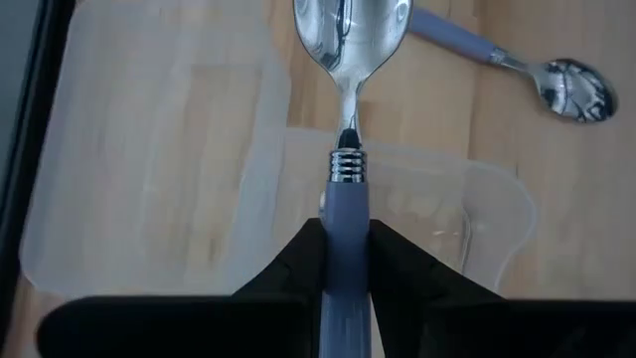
Q1. depth check: pixel (x=506, y=114) vs pixel (x=410, y=316), which is farther
Reply in plain English.
A1. Pixel (x=506, y=114) is deeper.

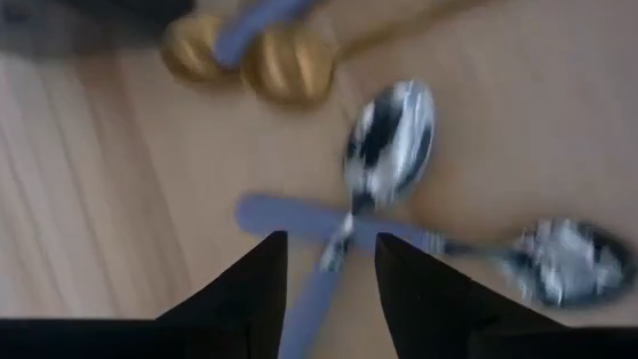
Q2. depth check: pixel (x=391, y=186) vs pixel (x=247, y=357), which is farther
Reply in plain English.
A2. Pixel (x=391, y=186) is deeper.

